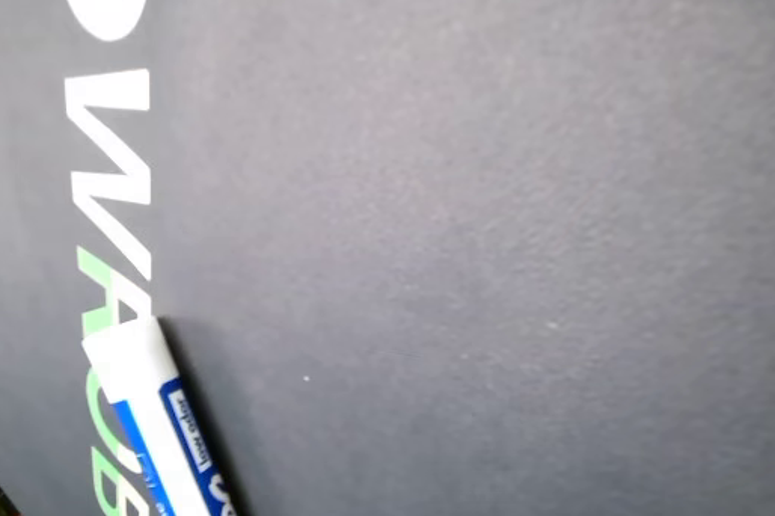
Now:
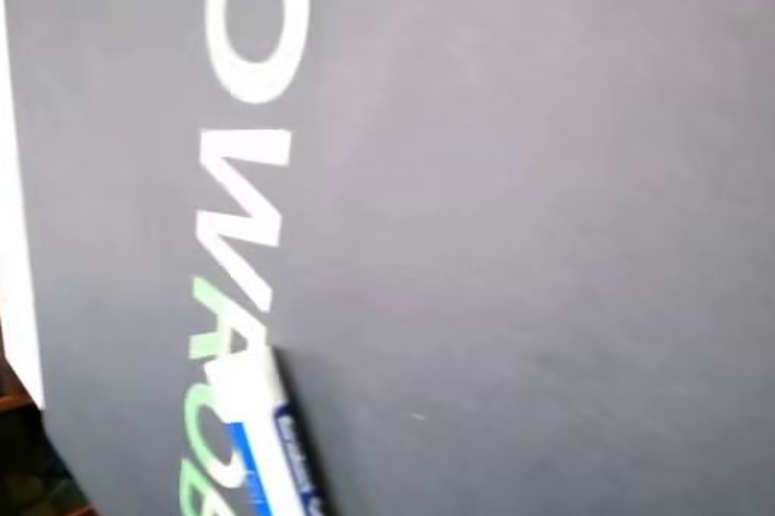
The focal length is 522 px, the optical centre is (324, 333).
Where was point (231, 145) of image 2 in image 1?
[94, 92]
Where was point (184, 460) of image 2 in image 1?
[94, 449]
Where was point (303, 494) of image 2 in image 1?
[202, 472]
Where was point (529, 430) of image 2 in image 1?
[413, 383]
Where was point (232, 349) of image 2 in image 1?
[123, 324]
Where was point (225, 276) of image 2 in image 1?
[106, 243]
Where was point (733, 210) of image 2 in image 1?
[591, 116]
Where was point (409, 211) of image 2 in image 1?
[275, 152]
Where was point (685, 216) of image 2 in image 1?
[543, 129]
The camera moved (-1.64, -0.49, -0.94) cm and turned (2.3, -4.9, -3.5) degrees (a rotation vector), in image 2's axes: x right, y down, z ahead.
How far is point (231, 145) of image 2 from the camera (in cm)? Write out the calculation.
Match in image 1: (94, 92)
Lens distortion: small
Corrected for the turn = (94, 92) rotated by (-2.3, 4.9, 3.5) degrees = (163, 113)
Parallax in x = 163 - 231 = -68 px
Pixels from centre = 163 - 324 = -161 px
Depth = (focal length · move right - pixels from centre · move ahead) / parallax = (522 · (-1.64) - (-161) · (-0.94)) / (-68) = (-856.08 - 151.34) / (-68) = -1007.42 / (-68) = 14.8 cm
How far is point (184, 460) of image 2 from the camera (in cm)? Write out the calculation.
Match in image 1: (94, 449)
Lens distortion: small
Corrected for the turn = (94, 449) rotated by (-2.3, 4.9, 3.5) degrees = (137, 454)
Parallax in x = 137 - 184 = -47 px
Pixels from centre = 137 - 324 = -187 px
Depth = (focal length · move right - pixels from centre · move ahead) / parallax = (522 · (-1.64) - (-187) · (-0.94)) / (-47) = (-856.08 - 175.78) / (-47) = -1031.86 / (-47) = 22.0 cm
